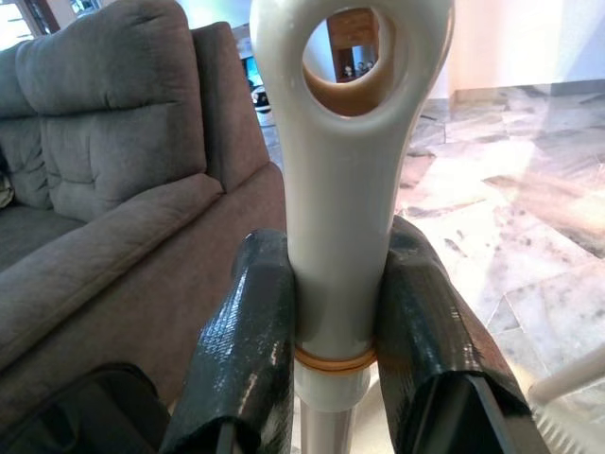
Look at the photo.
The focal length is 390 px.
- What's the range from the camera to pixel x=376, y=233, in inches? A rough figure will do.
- The camera is 3 in from pixel x=376, y=233.
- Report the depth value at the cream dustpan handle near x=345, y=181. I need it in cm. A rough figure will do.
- Estimated at 6 cm.
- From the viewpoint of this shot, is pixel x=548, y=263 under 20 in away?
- No
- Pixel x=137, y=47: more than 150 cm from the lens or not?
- No
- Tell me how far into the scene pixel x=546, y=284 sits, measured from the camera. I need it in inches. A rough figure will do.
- Roughly 41 in.
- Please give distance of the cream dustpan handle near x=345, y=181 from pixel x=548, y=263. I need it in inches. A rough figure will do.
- approx 50 in
